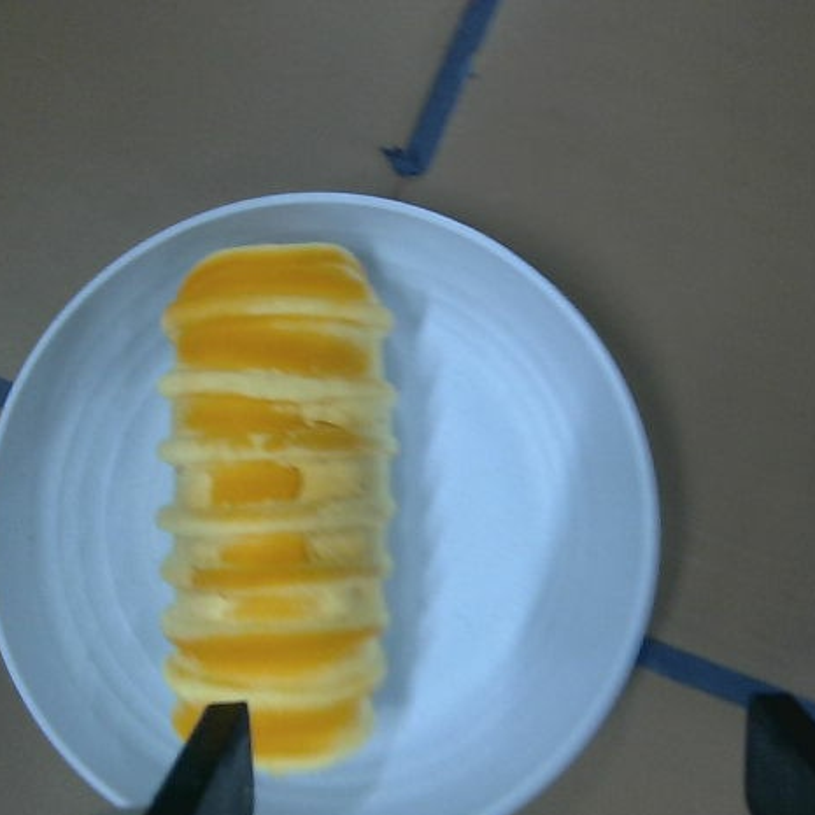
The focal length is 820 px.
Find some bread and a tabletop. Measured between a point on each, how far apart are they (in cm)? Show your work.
Bread: pixel (274, 507), depth ≈ 21.4 cm
Tabletop: pixel (780, 226), depth ≈ 25.1 cm
Gap across the image ≈ 17.0 cm
Depth gap = 25.1 - 21.4 = 3.7 cm
Straight-line distance = √(gap across the image² + depth gap²) = √(17.0² + 3.7²) = 17.4 cm
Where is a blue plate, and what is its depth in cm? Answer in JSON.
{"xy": [561, 526], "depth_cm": 25.0}
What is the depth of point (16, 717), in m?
0.27
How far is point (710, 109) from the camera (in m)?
0.25
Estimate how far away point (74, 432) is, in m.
0.25
